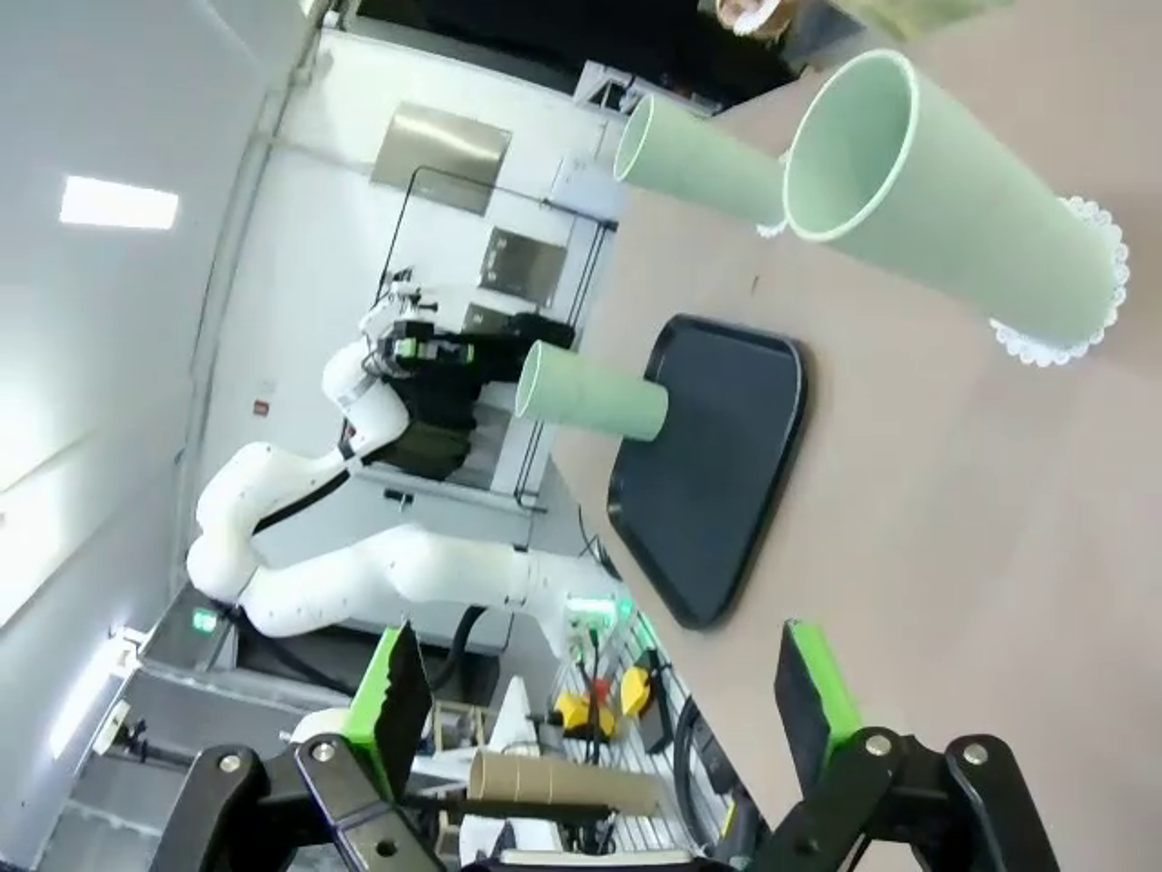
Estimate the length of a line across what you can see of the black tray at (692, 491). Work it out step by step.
Real span ≈ 26.0 cm
Opposite edges: (661, 594), (747, 331)
Span in pixels = √((747 - 661)² + (594 - 331)²) = 277 px
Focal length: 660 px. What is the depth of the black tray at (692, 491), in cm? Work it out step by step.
Distance from the camera = focal length · real span / span in pixels = 660 · 26.0 / 277 = 61.9 cm
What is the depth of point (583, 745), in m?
1.014
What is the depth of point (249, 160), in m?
3.475
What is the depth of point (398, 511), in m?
4.433
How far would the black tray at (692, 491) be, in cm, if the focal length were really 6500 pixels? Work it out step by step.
Distance from the camera = focal length · real span / span in pixels = 6500 · 26.0 / 277 = 610.1 cm
